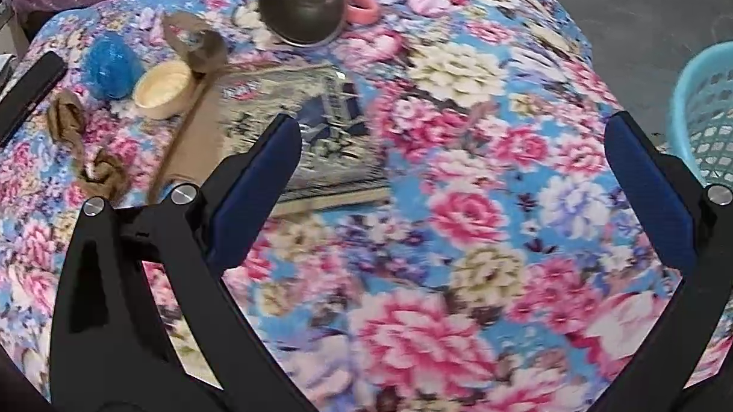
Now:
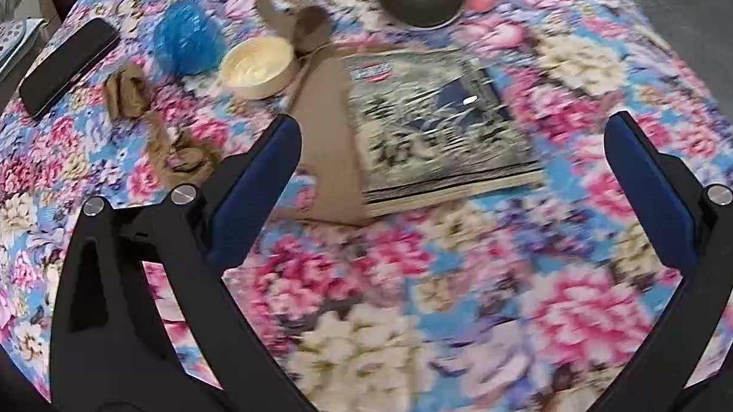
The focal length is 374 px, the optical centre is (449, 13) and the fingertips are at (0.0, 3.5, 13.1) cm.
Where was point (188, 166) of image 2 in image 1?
[98, 178]
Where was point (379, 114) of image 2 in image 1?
[240, 131]
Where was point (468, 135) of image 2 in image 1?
[316, 150]
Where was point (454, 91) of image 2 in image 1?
[314, 107]
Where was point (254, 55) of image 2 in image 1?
[165, 79]
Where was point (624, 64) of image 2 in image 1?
[504, 71]
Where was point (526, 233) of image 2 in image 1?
[357, 250]
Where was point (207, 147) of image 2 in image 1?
[115, 162]
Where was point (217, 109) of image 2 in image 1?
[132, 129]
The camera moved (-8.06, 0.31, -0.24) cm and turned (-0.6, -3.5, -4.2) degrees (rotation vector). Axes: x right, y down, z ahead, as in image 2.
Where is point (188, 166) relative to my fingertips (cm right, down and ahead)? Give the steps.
Same point in image 1: (98, 178)
Lens distortion: too large to triangulate
Depth by eye ≈ 15.5 cm
Right of the camera ≈ -14.4 cm
Down from the camera ≈ 8.4 cm
From the fingertips = (right, down, depth) − fingertips = (-14.4, 8.4, 15.5) − (0.0, 3.5, 13.1) = (-14.4, 4.9, 2.4) cm
Between the fingers? no
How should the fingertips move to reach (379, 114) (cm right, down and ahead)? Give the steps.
Same point in image 1: (240, 131)
Lens distortion: too large to triangulate
Depth by eye ≈ 20.4 cm
Right of the camera ≈ -4.0 cm
Down from the camera ≈ 5.7 cm
From the fingertips = (right, down, depth) − fingertips = (-4.0, 5.7, 20.4) − (0.0, 3.5, 13.1) = (-4.0, 2.2, 7.3) cm
Between the fingers? no
